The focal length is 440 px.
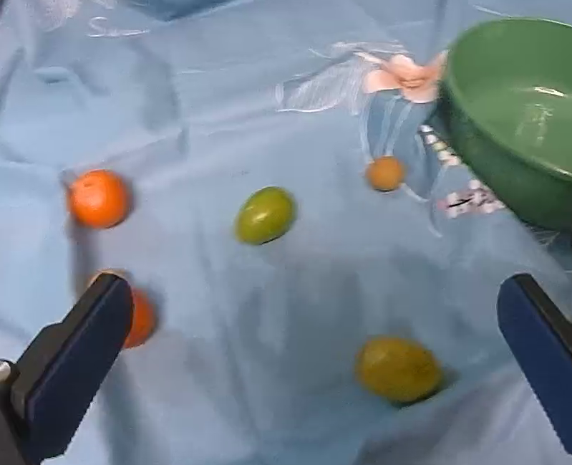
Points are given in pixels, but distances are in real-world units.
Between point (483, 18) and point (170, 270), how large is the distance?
464 millimetres

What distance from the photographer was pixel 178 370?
10.15 inches

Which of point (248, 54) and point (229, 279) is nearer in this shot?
point (229, 279)

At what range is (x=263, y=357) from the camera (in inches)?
10.18

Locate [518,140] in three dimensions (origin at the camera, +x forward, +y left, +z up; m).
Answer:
(0.329, -0.197, 0.073)

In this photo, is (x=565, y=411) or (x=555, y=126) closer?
(x=565, y=411)

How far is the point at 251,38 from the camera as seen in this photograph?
0.47 metres

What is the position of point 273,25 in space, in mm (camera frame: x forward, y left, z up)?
(484, 18, 246)

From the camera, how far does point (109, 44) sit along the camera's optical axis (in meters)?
0.50

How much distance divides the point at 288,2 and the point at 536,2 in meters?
0.36

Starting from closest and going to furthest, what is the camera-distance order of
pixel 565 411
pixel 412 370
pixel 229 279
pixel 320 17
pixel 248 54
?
1. pixel 565 411
2. pixel 412 370
3. pixel 229 279
4. pixel 248 54
5. pixel 320 17

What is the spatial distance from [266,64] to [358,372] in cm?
32.2

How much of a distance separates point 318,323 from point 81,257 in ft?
0.56

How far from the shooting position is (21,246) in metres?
0.31

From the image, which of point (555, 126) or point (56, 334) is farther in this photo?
point (555, 126)

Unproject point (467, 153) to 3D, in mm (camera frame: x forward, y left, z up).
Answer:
(279, -124, 51)

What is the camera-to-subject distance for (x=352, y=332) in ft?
0.85

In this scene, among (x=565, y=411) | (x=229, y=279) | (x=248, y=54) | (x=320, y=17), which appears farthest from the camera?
(x=320, y=17)

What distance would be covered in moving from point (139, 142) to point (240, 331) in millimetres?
175

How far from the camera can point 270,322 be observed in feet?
0.90

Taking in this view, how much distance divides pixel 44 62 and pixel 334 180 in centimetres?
39.0

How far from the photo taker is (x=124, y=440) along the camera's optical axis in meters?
0.22

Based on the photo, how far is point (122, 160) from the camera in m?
0.34
